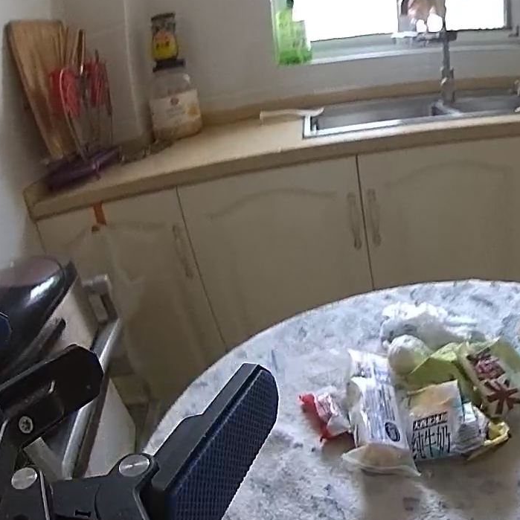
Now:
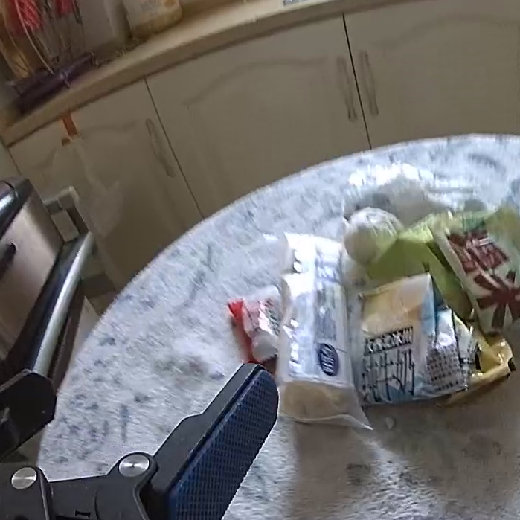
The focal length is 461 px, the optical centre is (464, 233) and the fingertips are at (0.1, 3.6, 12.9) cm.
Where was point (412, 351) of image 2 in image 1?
[448, 426]
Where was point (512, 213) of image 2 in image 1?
[506, 342]
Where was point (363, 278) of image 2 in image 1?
[401, 383]
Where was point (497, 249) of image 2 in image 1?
[497, 366]
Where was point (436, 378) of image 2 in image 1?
[464, 440]
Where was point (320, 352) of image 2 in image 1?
[386, 427]
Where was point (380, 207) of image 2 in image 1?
[410, 334]
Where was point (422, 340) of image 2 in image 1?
[454, 419]
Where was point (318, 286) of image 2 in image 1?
[378, 386]
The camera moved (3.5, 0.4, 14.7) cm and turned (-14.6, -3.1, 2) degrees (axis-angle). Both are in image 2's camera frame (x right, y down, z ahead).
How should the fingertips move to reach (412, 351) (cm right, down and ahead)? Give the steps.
Same point in image 1: (448, 426)
Lens distortion: large, but it mostly cancels out here
Corrected for the turn = (448, 426) rotated by (14.6, 3.1, -2) degrees = (478, 299)
Shift in x = 478 - 412 = 66 px
Pixels from centre = 478 - 464 = 14 px
Depth = (focal length · move right - pixels from centre · move ahead) / shift = (461 · 3.5 - 14 · 14.7) / 66 = (1613.5 - 205.8) / 66 = 1407.7 / 66 = 21.3 cm
Right of the camera ≈ -2.4 cm
Down from the camera ≈ 5.6 cm
From the fingertips = (right, down, depth) - fingertips = (-2.4, 5.6, 21.3) - (0.1, 3.6, 12.9) = (-2.5, 2.0, 8.4) cm
Would closing now pinch that exact spot? no
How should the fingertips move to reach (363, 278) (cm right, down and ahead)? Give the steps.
Same point in image 1: (401, 383)
Lens distortion: small
Corrected for the turn = (401, 383) rotated by (14.6, 3.1, -2) degrees = (432, 262)
Shift in x = 432 - 363 = 69 px
Pixels from centre = 432 - 464 = -32 px
Depth = (focal length · move right - pixels from centre · move ahead) / shift = (461 · 3.5 - (-32) · 14.7) / 69 = (1613.5 - (-470.4)) / 69 = 2083.9 / 69 = 30.2 cm
Right of the camera = (x - centre x) · depth / focal length = (363 - 464) · 30.2 / 461 = -6.6 cm
Down from the camera = (y - centre y) · depth / focal length = (278 - 233) · 30.2 / 461 = 2.9 cm
From the fingertips = (right, down, depth) - fingertips = (-6.6, 2.9, 30.2) - (0.1, 3.6, 12.9) = (-6.7, -0.7, 17.3) cm
Would closing now pinch that exact spot? no
